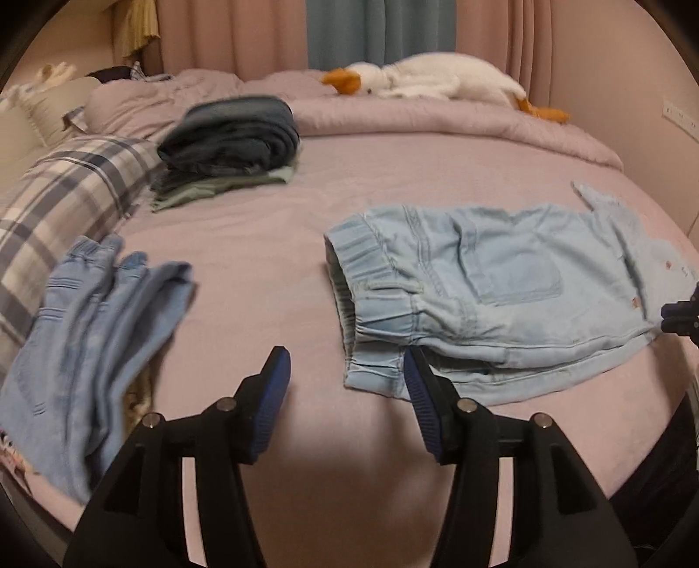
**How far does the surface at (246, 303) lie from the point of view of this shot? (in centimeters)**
approx. 20.0 cm

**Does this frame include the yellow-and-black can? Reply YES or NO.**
NO

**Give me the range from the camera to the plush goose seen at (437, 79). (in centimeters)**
approx. 58.2 cm

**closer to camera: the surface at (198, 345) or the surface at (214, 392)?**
the surface at (214, 392)

